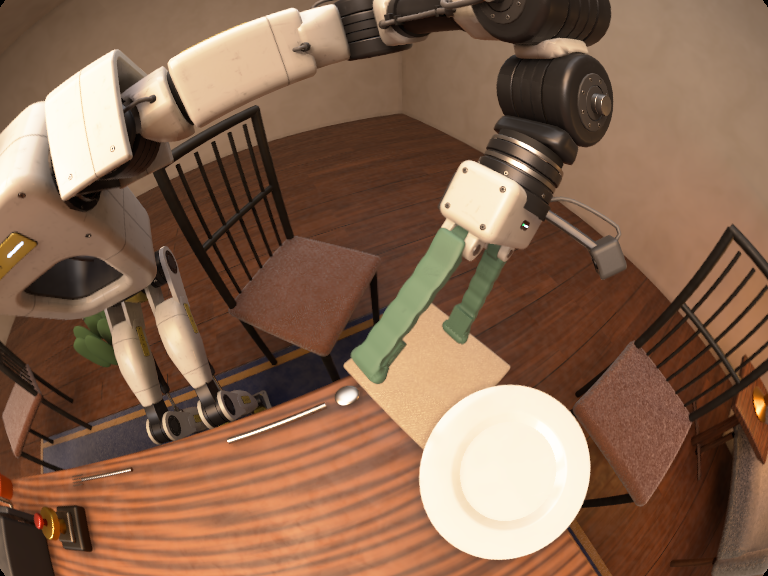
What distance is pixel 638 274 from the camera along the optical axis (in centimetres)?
164.7

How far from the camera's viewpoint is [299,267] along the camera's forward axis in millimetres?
1071

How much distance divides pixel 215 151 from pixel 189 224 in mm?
233

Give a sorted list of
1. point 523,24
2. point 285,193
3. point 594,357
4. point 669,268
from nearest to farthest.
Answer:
point 523,24 → point 594,357 → point 669,268 → point 285,193

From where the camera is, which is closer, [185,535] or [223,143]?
[185,535]

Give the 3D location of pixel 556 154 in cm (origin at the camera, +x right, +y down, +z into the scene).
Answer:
(12.0, -9.3, 15.9)

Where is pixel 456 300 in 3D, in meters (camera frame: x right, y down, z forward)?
(0.401, 0.069, 1.551)

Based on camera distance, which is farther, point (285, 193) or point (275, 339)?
point (285, 193)

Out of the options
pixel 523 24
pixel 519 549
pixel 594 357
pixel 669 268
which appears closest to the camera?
pixel 523 24

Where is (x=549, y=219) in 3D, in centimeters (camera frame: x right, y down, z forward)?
(12.1, -5.0, 18.2)

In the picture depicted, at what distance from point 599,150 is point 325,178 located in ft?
7.976

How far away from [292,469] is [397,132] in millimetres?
3772

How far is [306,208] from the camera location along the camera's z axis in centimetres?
219.4

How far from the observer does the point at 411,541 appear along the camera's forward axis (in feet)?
0.996

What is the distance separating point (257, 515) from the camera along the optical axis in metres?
0.322

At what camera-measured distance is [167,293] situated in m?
1.643

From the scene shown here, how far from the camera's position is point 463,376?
471 millimetres

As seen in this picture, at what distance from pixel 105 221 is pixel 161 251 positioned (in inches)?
15.43

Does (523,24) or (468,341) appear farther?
(468,341)

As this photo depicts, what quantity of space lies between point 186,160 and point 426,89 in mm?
3412

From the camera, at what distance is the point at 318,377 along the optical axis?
126.3 cm

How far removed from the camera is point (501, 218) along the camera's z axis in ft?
0.533

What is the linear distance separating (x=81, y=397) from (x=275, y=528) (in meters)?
2.068
